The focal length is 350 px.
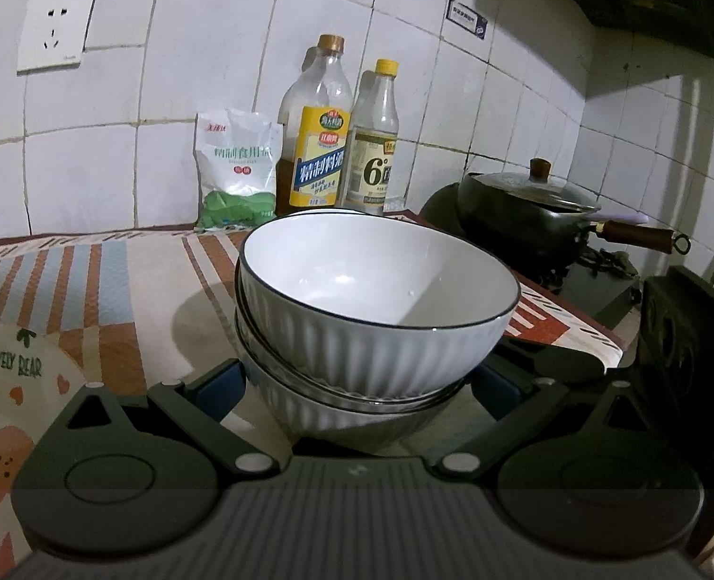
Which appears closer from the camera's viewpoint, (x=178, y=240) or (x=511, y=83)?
(x=178, y=240)

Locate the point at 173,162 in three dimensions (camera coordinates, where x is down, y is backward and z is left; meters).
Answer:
(-0.157, -0.375, 0.228)

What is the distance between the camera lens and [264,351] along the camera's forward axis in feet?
0.387

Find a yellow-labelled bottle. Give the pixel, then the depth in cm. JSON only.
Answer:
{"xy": [318, 142], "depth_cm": 41.0}

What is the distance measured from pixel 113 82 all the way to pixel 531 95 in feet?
2.842

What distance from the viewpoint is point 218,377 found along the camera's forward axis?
0.116 meters

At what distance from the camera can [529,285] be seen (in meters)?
0.446

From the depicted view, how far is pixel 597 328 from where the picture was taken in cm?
36.8

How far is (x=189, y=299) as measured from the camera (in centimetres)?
27.2

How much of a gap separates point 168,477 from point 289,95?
18.12 inches

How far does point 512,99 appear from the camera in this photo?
2.207 ft

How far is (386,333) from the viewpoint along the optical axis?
3.76 inches

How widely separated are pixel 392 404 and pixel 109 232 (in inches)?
16.57

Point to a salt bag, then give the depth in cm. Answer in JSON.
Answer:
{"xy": [236, 171], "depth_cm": 39.6}

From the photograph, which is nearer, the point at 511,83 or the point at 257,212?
the point at 257,212

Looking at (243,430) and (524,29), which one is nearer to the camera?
(243,430)

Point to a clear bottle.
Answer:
(375, 147)

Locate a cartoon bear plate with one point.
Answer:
(6,402)

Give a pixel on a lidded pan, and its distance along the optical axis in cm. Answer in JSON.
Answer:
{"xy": [527, 204], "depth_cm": 47.7}

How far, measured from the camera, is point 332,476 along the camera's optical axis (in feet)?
0.187

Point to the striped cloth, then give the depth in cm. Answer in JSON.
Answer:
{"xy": [115, 289], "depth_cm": 25.6}

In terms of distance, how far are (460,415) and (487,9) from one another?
0.729 metres

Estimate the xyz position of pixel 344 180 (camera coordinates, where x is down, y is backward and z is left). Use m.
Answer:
(-0.160, -0.502, 0.018)
